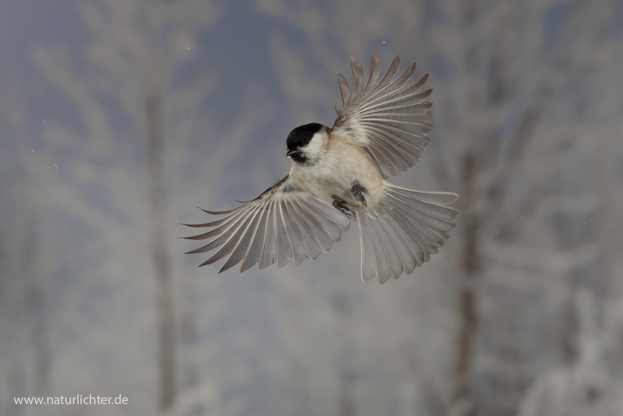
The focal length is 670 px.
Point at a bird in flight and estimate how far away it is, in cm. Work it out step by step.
Location: (346, 186)
Edge pixels: (219, 272), (430, 117)
Size in pixels = sqrt((430 - 219)**2 + (272 - 117)**2) = 262 px
Real size ~ 15.0 cm
Depth = focal length * real size / size in pixels = 670 * 15.0 / 262 = 38.4 cm
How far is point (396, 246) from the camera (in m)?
0.392
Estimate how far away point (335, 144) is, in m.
0.363
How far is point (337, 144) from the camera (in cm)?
36.4
